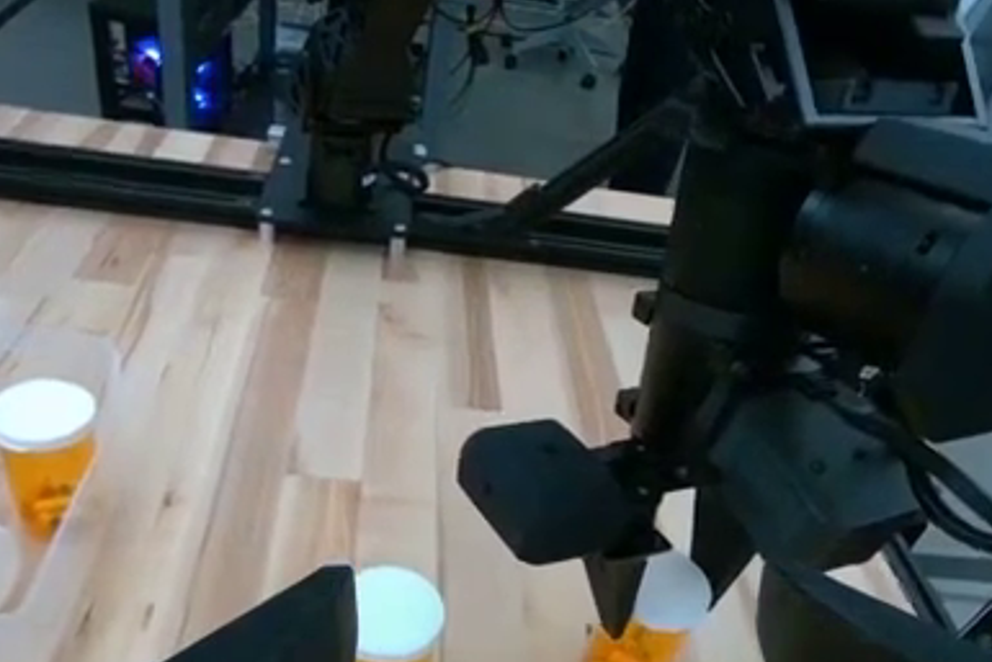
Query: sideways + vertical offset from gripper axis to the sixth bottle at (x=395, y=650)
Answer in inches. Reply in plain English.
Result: To line the gripper up with the sixth bottle at (x=395, y=650) in its own frame, it should move 1.9 in to the left and 4.9 in down.
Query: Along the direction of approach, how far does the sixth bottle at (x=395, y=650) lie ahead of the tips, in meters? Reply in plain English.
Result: The axial distance from the jaws to the sixth bottle at (x=395, y=650) is 0.180 m.
